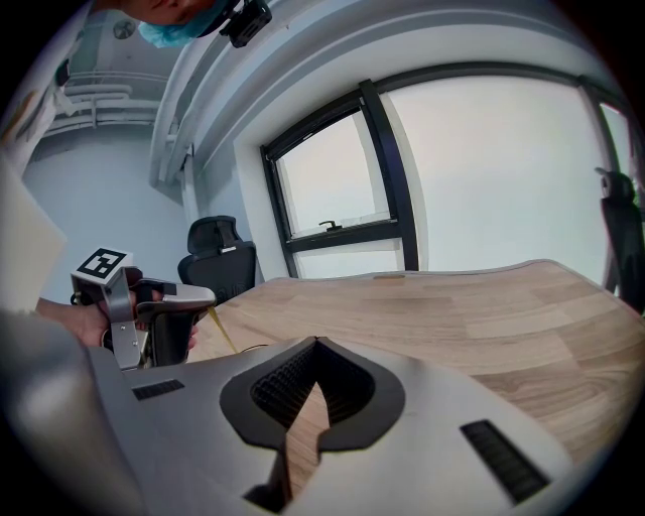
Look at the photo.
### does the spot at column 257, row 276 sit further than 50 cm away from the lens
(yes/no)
Yes

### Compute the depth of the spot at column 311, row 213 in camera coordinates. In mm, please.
Roughly 1052 mm from the viewpoint.

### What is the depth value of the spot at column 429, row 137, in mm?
It's about 560 mm away.

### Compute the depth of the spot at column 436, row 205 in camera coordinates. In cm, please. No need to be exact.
Maybe 65 cm.

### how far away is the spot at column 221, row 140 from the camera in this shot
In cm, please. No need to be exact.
I'd say 93 cm.

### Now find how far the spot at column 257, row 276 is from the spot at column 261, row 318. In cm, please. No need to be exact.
I get 62 cm.

